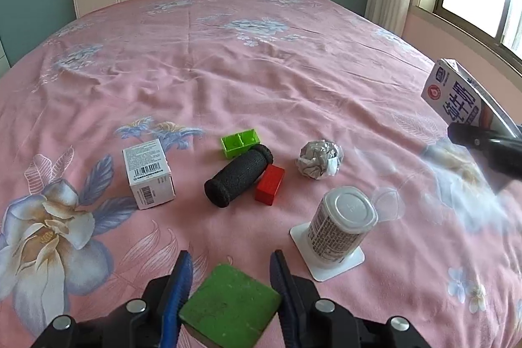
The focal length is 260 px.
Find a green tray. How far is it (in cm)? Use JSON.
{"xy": [241, 142], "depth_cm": 30.3}
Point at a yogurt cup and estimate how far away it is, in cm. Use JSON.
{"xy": [341, 225], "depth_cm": 18.1}
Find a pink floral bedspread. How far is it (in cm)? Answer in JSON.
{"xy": [231, 56], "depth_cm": 51.4}
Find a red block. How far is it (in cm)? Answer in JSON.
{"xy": [270, 190], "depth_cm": 26.3}
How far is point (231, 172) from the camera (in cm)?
26.1
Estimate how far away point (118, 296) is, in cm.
19.9
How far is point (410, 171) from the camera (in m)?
0.291
